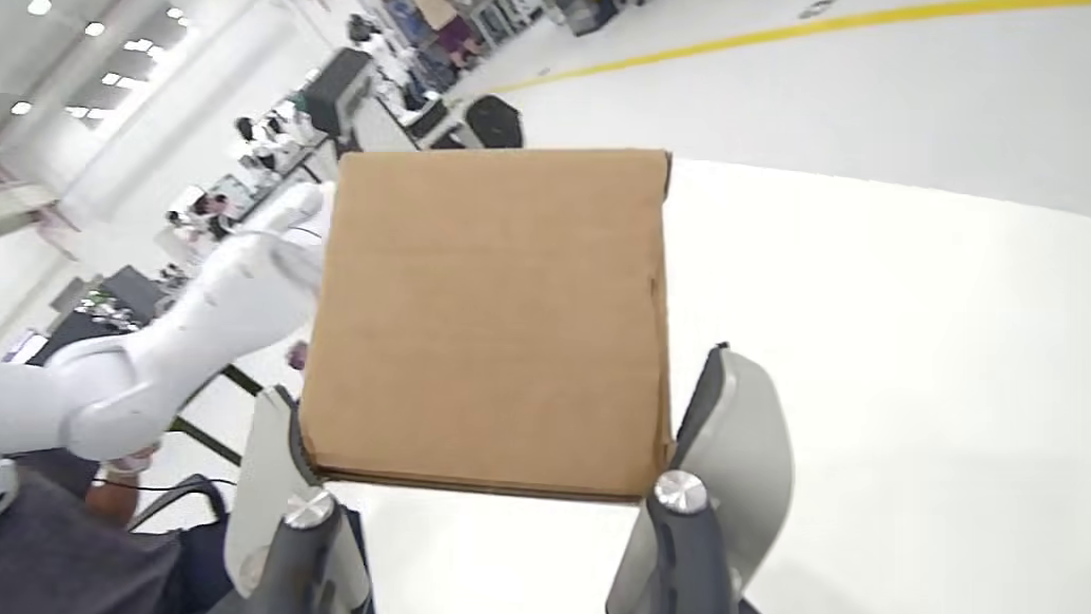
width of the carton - 8.0 centimeters
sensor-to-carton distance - 11.2 centimeters
